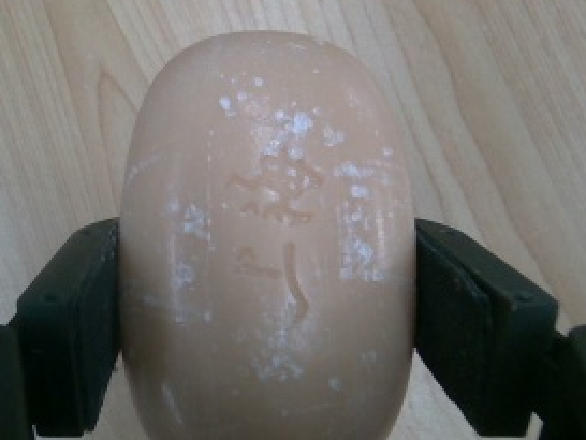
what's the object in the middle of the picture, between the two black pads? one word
soap
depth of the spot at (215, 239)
7.3 cm
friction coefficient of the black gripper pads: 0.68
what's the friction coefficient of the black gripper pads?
0.68
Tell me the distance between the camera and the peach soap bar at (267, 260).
7.3 cm
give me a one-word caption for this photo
grip
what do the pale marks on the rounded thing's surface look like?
they're whitish specks and small blotches scattered in patches.
